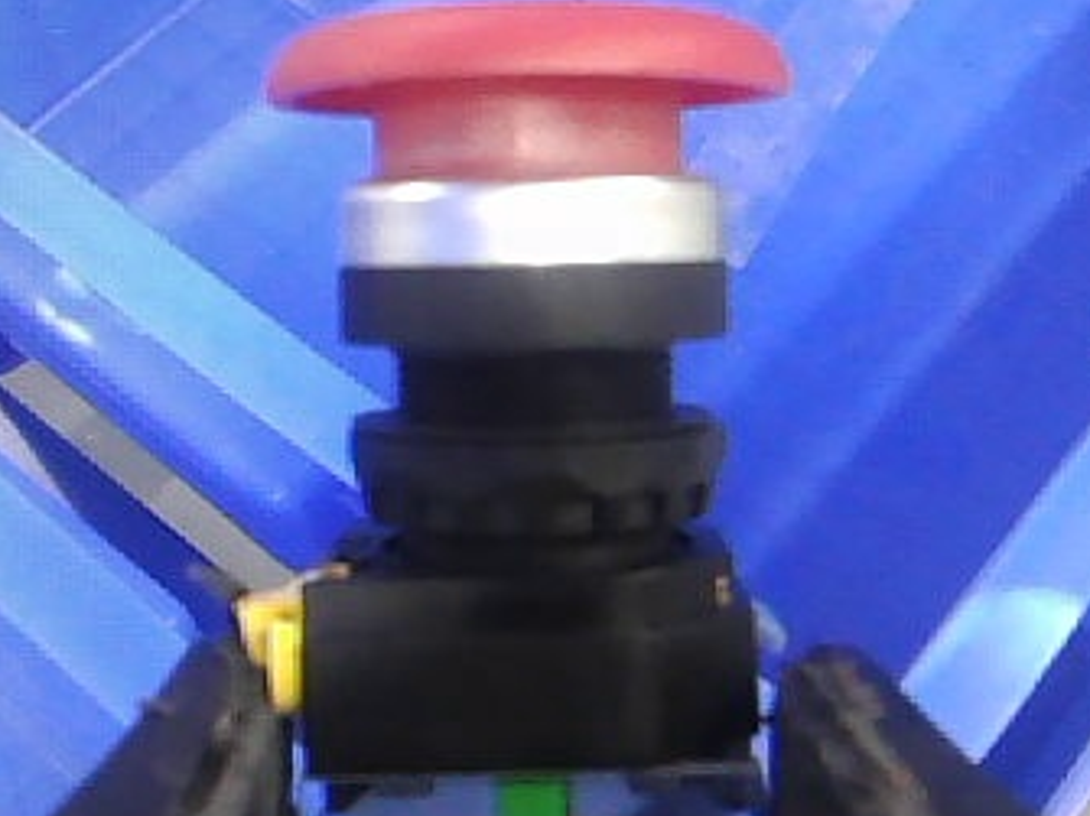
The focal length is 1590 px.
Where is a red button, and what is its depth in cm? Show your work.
Location: (531, 63)
Edges: (268, 89), (785, 89)
Size in pixels = 785 − 268 = 517 px
Real size ≈ 3.7 cm
Distance from the camera = focal length × real size ÷ size in pixels = 1590 × 3.7 ÷ 517 = 11.4 cm
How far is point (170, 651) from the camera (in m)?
0.242
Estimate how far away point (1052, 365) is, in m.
0.453
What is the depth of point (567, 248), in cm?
10.8
